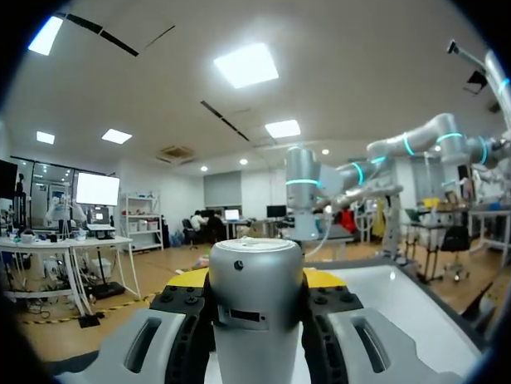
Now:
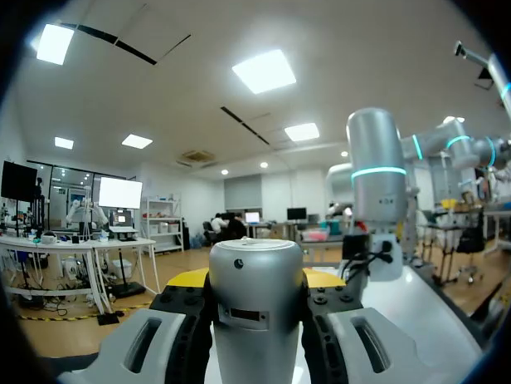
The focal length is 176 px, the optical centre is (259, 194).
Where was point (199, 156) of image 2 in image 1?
[178, 152]
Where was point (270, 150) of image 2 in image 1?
[249, 146]
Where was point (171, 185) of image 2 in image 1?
[150, 182]
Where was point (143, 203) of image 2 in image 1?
[123, 200]
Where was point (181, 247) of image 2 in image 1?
[160, 245]
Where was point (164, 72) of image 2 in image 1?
[145, 64]
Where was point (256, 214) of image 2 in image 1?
[236, 211]
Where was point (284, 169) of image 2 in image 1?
[264, 167]
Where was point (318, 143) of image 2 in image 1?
[298, 140]
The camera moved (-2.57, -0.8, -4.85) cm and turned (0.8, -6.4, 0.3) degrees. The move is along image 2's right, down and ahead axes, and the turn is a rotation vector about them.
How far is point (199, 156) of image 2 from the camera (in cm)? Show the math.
Same point in image 1: (178, 152)
Lens distortion: too large to triangulate
Depth by eye ≈ 441.5 cm
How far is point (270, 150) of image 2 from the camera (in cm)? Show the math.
Same point in image 1: (249, 146)
Lens distortion: small
Corrected for the turn = (249, 146) rotated by (-0.8, 6.4, -0.3) degrees = (268, 149)
Disparity in x = 268 − 270 = -2 px, too small to triangulate
Depth by eye ≈ 426.6 cm
